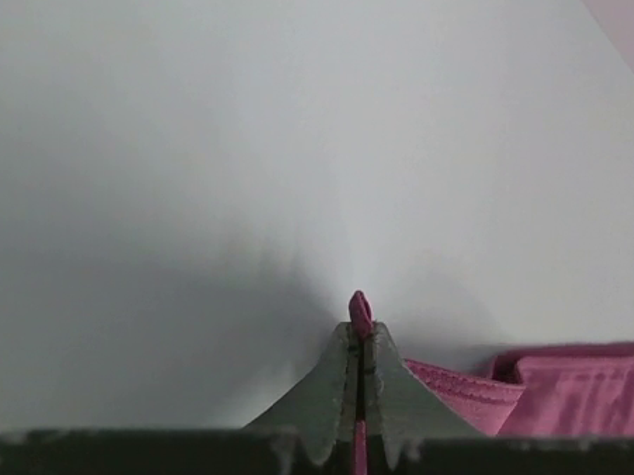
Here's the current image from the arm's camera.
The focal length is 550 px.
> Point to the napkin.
(602, 392)
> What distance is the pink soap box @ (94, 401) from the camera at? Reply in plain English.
There isn't a pink soap box in this view.
